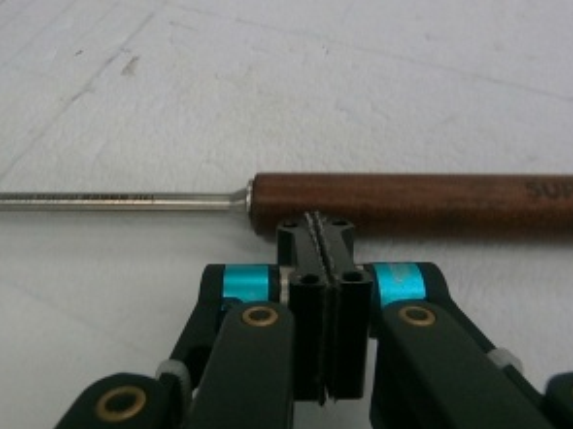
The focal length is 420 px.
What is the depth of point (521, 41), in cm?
15.3
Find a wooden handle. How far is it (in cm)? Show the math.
Location: (523, 206)
Edges: (465, 176), (465, 236)
Size in the image = 236 - 176 = 60 px
Real size: about 1.6 cm
Depth = focal length * real size / size in the image = 420 * 1.6 / 60 = 11.2 cm
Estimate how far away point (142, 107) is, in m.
0.149
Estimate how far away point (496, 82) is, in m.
0.144
